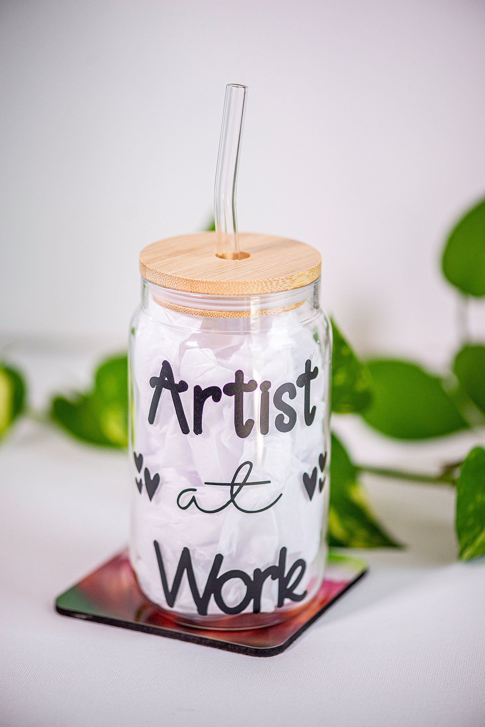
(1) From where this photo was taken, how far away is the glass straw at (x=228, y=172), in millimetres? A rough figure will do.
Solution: 424 millimeters
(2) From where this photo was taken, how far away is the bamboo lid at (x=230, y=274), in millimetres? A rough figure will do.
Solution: 396 millimeters
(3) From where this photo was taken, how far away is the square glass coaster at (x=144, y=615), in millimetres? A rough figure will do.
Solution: 434 millimeters
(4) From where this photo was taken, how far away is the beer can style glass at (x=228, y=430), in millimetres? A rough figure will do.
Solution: 402 millimeters
